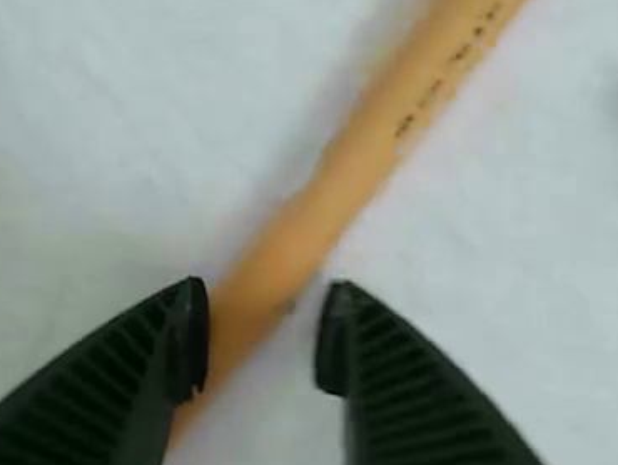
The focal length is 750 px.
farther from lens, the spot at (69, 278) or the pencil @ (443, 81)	The spot at (69, 278)
